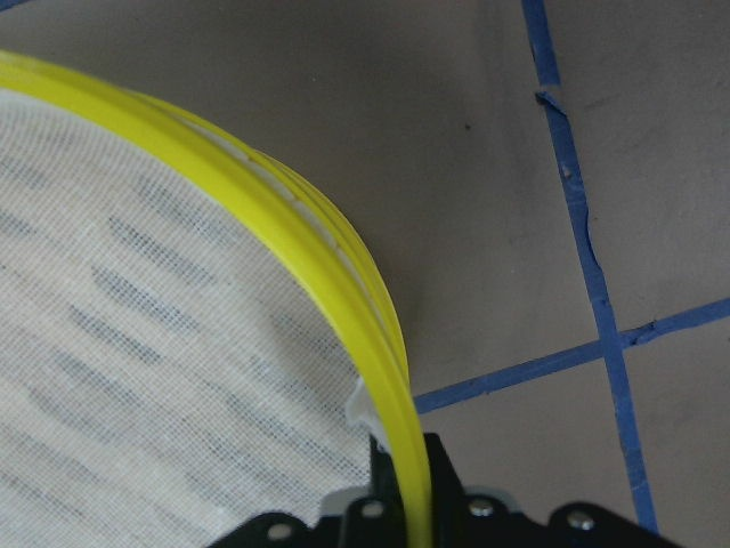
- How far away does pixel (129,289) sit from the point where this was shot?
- 150 mm
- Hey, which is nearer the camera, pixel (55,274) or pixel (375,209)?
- pixel (55,274)
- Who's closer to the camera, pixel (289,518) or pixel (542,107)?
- pixel (289,518)
